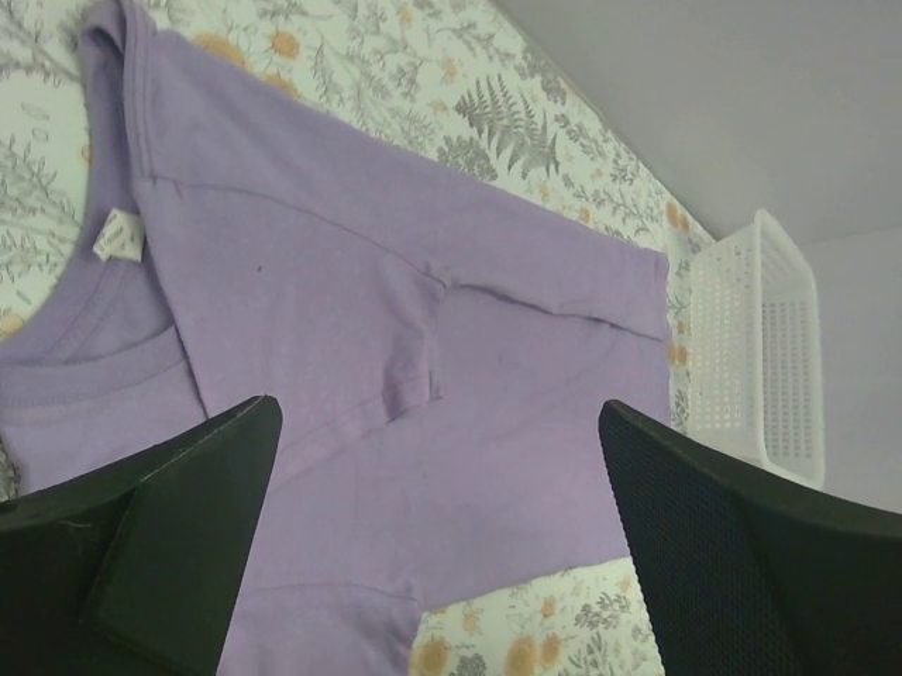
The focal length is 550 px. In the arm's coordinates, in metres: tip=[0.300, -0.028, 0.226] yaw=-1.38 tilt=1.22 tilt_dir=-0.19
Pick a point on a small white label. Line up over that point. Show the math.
Small white label: at (120, 240)
Spot straight below the gripper: (165, 425)
Gap right in the picture ≈ -0.033 m
Gap up in the picture ≈ 0.095 m
Picture right, in the arm's axes = (cos(yaw), sin(yaw)) = (cos(-1.38), sin(-1.38)) = (0.190, -0.982)
Picture up, in the arm's axes = (-sin(yaw), cos(yaw)) = (0.982, 0.190)
Move = gap right × picture right + gap up × picture up = -0.033 × (0.190, -0.982) + 0.095 × (0.982, 0.190) = (0.087, 0.050) m
New position = tip + move = (0.300, -0.028) + (0.087, 0.050) = (0.387, 0.022) m
Distance to move = √(0.087² + 0.050²) = 0.100 m
Lined up before the move (within 0.02 m)? 0.100 ≥ 0.02, so no
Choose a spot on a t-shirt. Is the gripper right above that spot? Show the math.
T-shirt: at (443, 331)
Spot straight below the gripper: (165, 425)
Gap right in the picture ≈ 0.204 m
Gap up in the picture ≈ 0.080 m
Picture right, in the arm's axes = (cos(yaw), sin(yaw)) = (cos(-1.38), sin(-1.38)) = (0.190, -0.982)
Picture up, in the arm's axes = (-sin(yaw), cos(yaw)) = (0.982, 0.190)
Move = gap right × picture right + gap up × picture up = 0.204 × (0.190, -0.982) + 0.080 × (0.982, 0.190) = (0.117, -0.185) m
New position = tip + move = (0.300, -0.028) + (0.117, -0.185) = (0.417, -0.213) m
Distance to move = √(0.117² + (-0.185)²) = 0.219 m
Lined up (within 0.02 m)? 0.219 ≥ 0.02, so no
